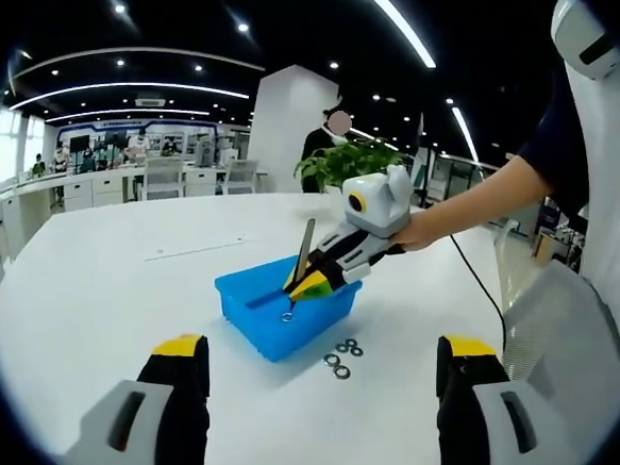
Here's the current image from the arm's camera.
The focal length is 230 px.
(1) In this photo, does the spot at x=166, y=83 lie less than 1 m from the point the shot was taken from? (Y/N)
Solution: N
(2) In this photo, does the spot at x=455, y=118 lie less than 7 m from the point the shot was taken from? (Y/N)
Solution: Y
(3) In this photo, does the spot at x=462, y=97 lie less than 2.2 m from the point the shot was taken from? (Y/N)
Solution: N
